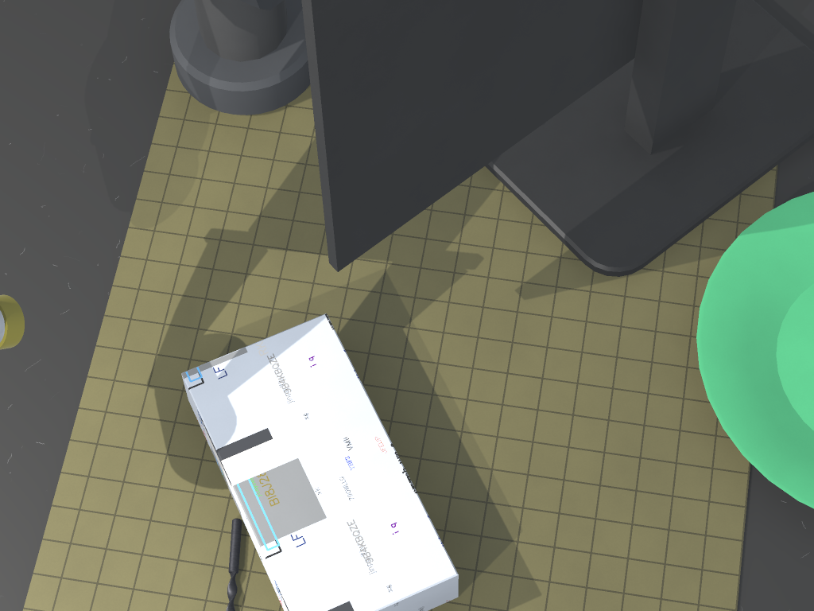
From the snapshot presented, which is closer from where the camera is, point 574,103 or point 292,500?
point 292,500

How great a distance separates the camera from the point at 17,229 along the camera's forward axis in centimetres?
122.4

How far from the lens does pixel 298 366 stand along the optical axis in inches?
44.55

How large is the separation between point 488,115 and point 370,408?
0.182 meters

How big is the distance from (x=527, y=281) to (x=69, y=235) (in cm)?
29.1

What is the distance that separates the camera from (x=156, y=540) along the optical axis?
3.678ft

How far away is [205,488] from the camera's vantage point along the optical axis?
3.727ft

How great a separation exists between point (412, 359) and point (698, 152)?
0.758 ft

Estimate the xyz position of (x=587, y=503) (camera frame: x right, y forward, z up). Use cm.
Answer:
(10.5, 112.8, -11.5)

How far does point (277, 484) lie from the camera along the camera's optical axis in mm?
1096

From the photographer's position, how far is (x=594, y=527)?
1121mm

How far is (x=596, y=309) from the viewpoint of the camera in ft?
3.901

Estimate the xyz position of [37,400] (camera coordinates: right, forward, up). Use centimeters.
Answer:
(-22.3, 116.7, -5.7)

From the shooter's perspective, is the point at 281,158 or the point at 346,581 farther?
the point at 281,158

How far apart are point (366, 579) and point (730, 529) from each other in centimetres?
21.7

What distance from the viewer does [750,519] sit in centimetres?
112.3

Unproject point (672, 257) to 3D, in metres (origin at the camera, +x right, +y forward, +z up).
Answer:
(0.166, 1.206, 0.030)

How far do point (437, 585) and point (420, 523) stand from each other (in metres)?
0.037

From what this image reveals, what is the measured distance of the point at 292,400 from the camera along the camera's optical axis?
1.121 metres

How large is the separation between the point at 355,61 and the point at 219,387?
0.843ft
